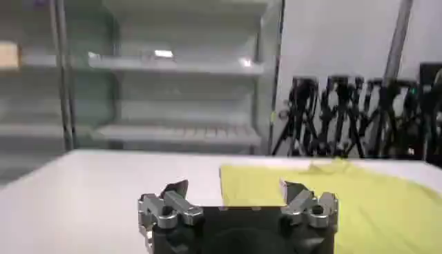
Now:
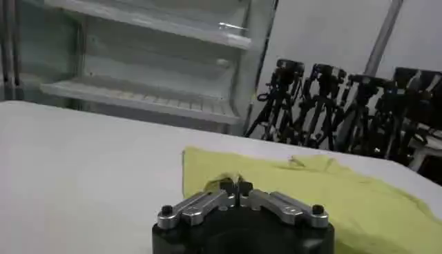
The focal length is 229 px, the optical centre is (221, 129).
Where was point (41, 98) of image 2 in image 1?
[91, 143]
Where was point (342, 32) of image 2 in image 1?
[353, 40]
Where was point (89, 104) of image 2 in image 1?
[129, 143]
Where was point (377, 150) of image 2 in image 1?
[411, 150]
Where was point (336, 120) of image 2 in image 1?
[362, 126]
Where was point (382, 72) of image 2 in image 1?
[406, 70]
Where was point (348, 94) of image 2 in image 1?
[370, 99]
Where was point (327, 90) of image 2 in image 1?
[346, 98]
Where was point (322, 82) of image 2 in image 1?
[339, 92]
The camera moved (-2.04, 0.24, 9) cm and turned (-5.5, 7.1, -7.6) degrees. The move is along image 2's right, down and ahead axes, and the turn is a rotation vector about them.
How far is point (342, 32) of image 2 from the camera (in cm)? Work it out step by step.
Match in image 1: (353, 40)
Lens distortion: small
Without the rotation = (353, 40) rotated by (5.5, -7.1, 7.6) degrees = (333, 37)
Disparity in x = 333 - 342 = -9 px, too small to triangulate
Depth by eye ≈ 167.9 cm
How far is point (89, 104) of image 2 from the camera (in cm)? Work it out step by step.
Match in image 1: (129, 143)
Lens distortion: small
Without the rotation = (129, 143) rotated by (5.5, -7.1, 7.6) degrees = (94, 106)
Disparity in x = 94 - 89 = 5 px, too small to triangulate
Depth by eye ≈ 136.1 cm
